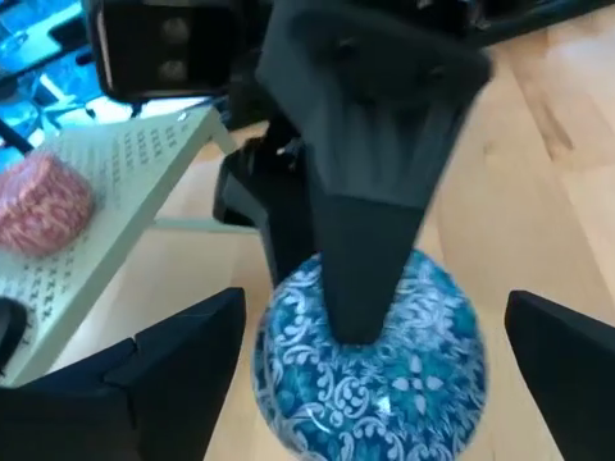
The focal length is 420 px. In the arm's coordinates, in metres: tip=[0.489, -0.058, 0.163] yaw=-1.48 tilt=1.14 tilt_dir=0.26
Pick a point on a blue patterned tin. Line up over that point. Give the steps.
Blue patterned tin: pixel (369, 352)
Going straight down, the gripper lands at: (374, 307)
Gap right in the image ≈ -0.002 m
Gap up in the image ≈ -0.013 m
Image right, in the arm's axes = (cos(yaw), sin(yaw)) = (cos(-1.48), sin(-1.48)) = (0.091, -0.996)
Image up, in the arm's axes = (-sin(yaw), cos(yaw)) = (0.996, 0.091)
Move = gap right × image right + gap up × image up = -0.002 × (0.091, -0.996) + (-0.013) × (0.996, 0.091) = (-0.013, 0.001) m
Goal = tip + move = (0.489, -0.058) + (-0.013, 0.001) = (0.476, -0.057) m
Distance to move = √((-0.013)² + 0.001²) = 0.013 m
Lined up already (within 0.02 m)? 0.013 < 0.02, so yes
